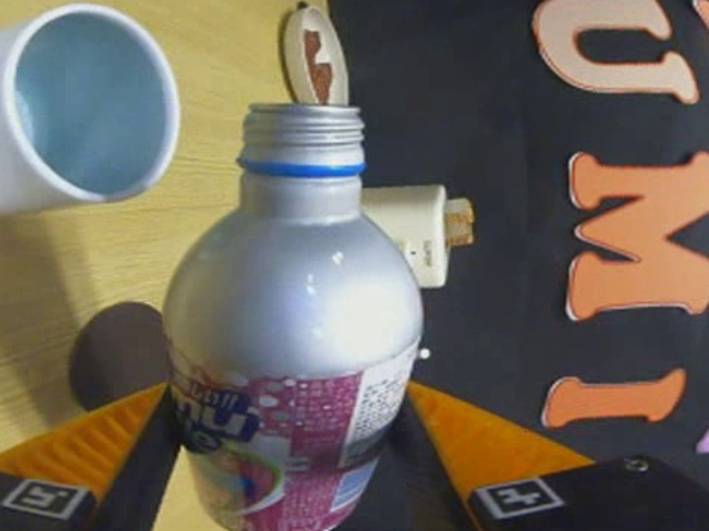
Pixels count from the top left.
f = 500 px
Question: From the camera, how far is point (583, 386) in mm? Reply in plain English.
Answer: Around 792 millimetres.

Question: What distance separates the uncapped bottle @ (292, 320) from the camera in mm? Reply in plain English.
Answer: 94 millimetres.

Question: Next, the distance between point (576, 502) and point (296, 70). Use mm. Reply in plain English.
Answer: About 552 millimetres.

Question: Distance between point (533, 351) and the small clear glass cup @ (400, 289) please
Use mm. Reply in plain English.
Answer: I don't see any small clear glass cup in this image.

